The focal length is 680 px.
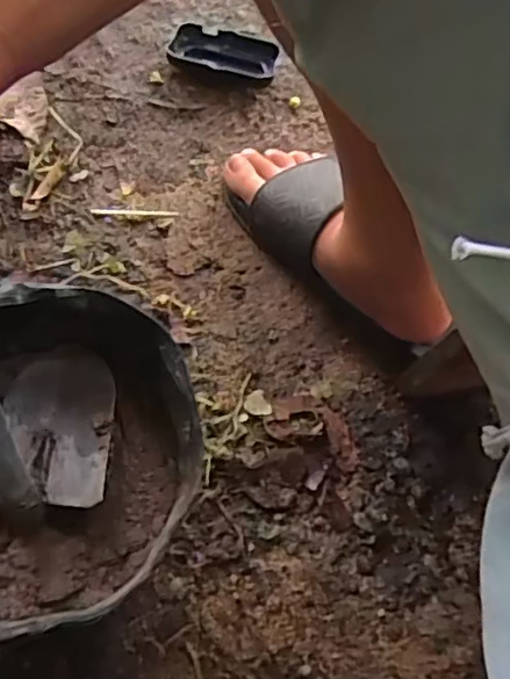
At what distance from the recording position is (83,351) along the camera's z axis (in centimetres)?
46.5

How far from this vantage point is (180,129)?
0.651 m

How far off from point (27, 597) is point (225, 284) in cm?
29.7

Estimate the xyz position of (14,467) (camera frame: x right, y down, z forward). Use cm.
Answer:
(-13.3, 7.0, 36.6)

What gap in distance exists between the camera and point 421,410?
0.585 meters

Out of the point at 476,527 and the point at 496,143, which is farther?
the point at 476,527

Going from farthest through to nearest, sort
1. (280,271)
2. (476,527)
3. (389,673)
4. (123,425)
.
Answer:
(280,271) → (476,527) → (389,673) → (123,425)

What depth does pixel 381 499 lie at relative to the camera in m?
0.548

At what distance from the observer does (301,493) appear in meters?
0.540

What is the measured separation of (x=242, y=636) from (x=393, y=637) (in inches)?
4.19

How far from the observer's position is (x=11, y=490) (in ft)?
1.229

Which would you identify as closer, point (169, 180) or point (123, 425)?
point (123, 425)

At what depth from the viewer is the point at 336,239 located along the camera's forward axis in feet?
1.729

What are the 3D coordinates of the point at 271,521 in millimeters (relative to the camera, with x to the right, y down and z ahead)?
(9, 135, 525)

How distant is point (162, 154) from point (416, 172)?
364 mm

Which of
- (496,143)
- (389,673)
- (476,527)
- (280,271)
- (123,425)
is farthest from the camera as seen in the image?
(280,271)

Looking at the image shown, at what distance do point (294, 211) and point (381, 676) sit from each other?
0.347m

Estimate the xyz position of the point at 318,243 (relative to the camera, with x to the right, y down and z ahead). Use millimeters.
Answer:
(48, -79, 553)

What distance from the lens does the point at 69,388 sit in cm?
45.0

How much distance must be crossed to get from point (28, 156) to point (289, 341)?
28.9cm

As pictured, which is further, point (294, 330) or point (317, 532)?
point (294, 330)

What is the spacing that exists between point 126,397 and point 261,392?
0.449 feet

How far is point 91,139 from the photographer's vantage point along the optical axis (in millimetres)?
625
